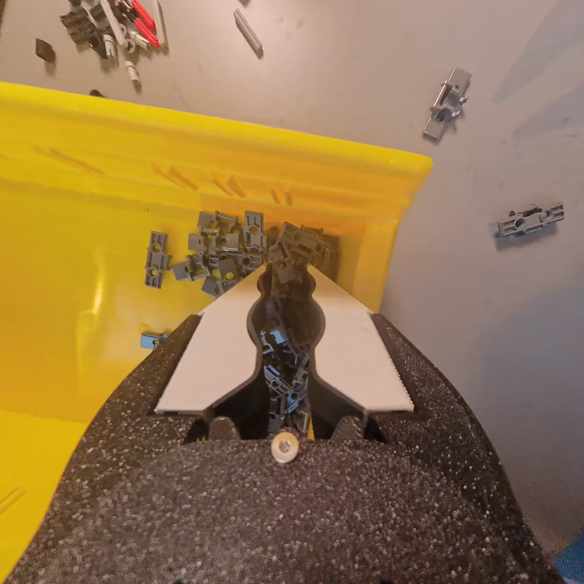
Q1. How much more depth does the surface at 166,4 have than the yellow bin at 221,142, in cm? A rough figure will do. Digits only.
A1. 8

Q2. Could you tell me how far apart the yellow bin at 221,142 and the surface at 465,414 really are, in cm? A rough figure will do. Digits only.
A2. 10

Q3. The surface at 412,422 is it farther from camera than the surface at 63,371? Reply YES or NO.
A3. NO

